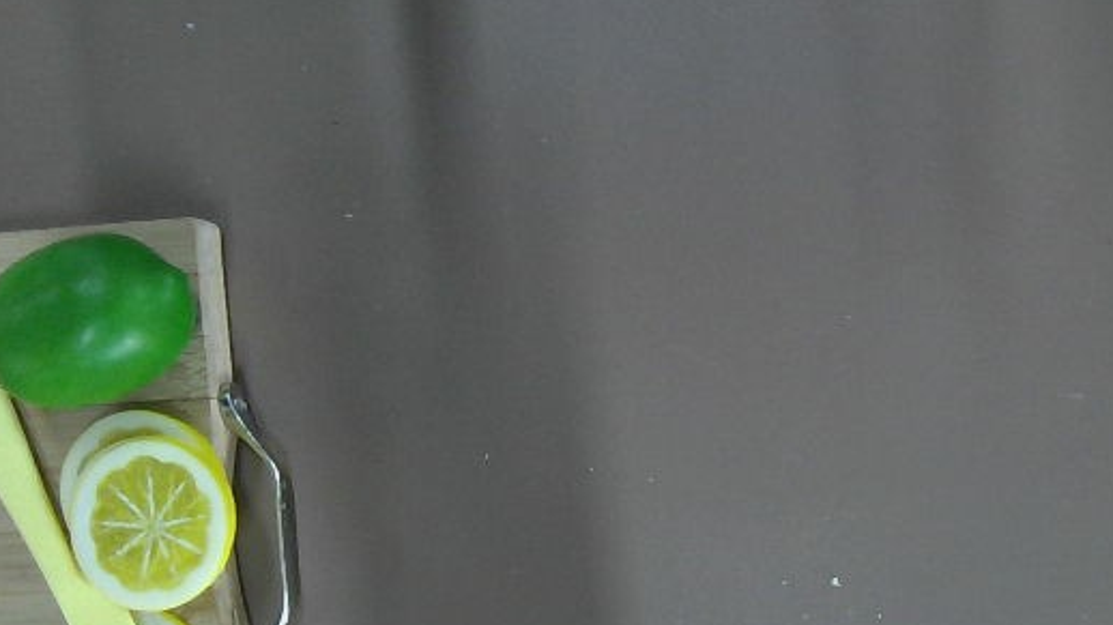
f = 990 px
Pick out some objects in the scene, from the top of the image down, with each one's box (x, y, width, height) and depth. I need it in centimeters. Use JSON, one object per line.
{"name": "yellow lemon slice", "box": [58, 408, 161, 105], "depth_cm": 34.8}
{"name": "yellow lemon slice", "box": [67, 436, 169, 174], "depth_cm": 34.2}

